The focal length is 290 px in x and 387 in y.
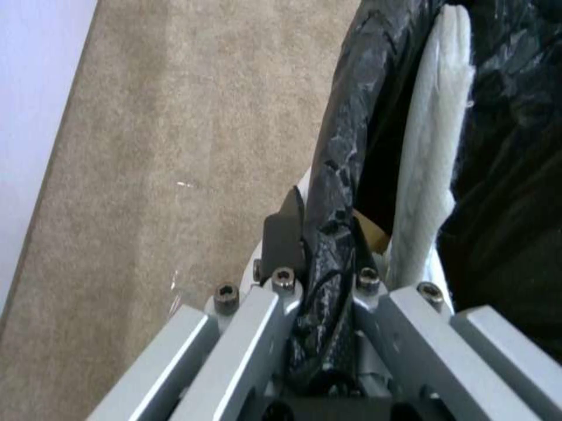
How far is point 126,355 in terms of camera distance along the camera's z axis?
14.12 inches

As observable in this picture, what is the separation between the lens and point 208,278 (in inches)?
16.27

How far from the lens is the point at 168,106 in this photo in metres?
0.516

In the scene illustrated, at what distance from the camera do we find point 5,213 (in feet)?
1.102

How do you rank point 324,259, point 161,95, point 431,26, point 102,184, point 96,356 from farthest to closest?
point 161,95
point 102,184
point 96,356
point 431,26
point 324,259

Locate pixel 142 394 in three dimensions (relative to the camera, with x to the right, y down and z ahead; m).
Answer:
(-0.031, 0.031, 0.064)

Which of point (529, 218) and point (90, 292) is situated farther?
point (90, 292)

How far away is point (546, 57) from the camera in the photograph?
145 mm

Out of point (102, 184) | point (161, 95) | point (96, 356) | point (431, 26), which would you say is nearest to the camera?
point (431, 26)

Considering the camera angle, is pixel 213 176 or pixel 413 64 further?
pixel 213 176

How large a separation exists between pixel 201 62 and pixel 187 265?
0.324 metres

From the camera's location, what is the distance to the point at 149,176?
45.7cm

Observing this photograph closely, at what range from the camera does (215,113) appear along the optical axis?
0.528 m

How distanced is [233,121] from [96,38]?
29.8cm

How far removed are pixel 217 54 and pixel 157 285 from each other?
375 millimetres

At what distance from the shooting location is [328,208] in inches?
4.10

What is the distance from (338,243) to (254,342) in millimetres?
42

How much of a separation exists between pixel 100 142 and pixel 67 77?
0.095 m

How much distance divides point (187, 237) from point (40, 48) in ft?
0.926

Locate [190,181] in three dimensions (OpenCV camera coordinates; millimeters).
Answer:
(-148, -36, 467)

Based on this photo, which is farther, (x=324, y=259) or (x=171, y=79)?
(x=171, y=79)

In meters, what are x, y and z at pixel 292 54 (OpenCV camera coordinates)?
(0.025, -0.258, 0.627)

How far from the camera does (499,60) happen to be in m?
0.148
